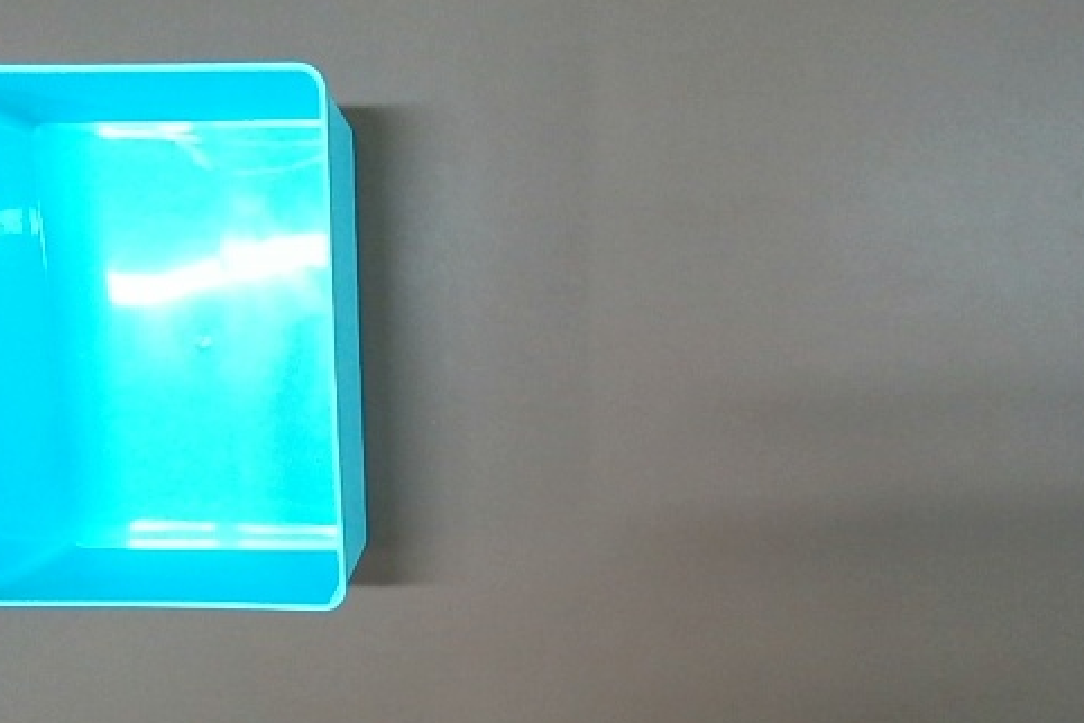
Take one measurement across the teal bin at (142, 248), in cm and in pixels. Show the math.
True span: about 32.4 cm
Edges: (127, 66), (146, 604)
Span in pixels = sqrt((146 - 127)^2 + (604 - 66)^2) = 538 px
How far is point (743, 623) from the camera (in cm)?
64.0
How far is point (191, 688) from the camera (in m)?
0.660
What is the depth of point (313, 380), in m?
0.614
